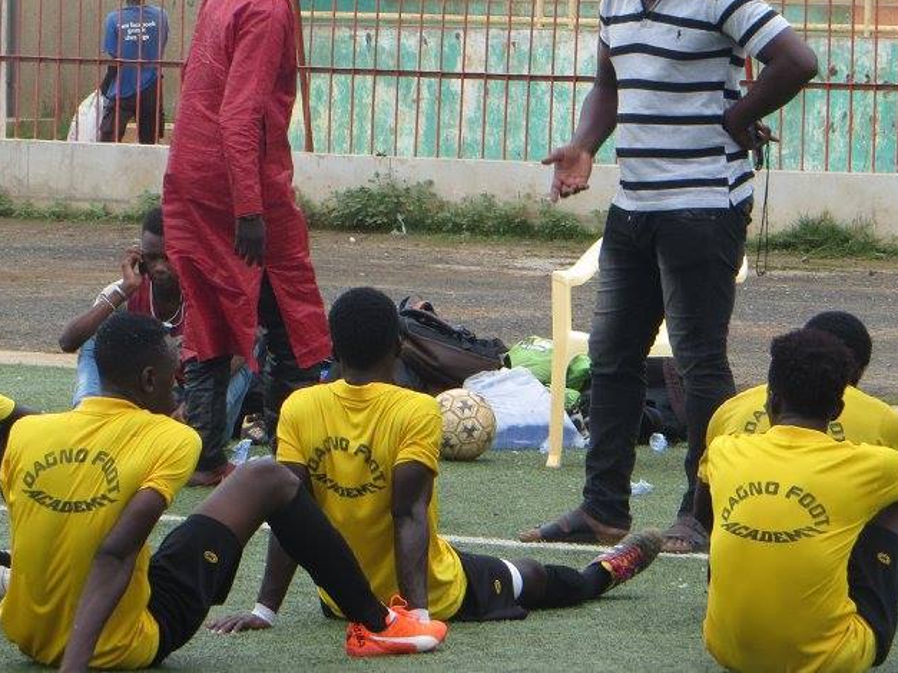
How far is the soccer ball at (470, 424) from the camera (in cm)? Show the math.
Edge pixels: (465, 388), (465, 461)
True span: about 25.1 cm
Span in pixels = 461 - 388 = 73 px
Focal length: about 4020 px
Distance = focal length * true span / span in pixels = 4020 * 25.1 / 73 = 1382.2 cm
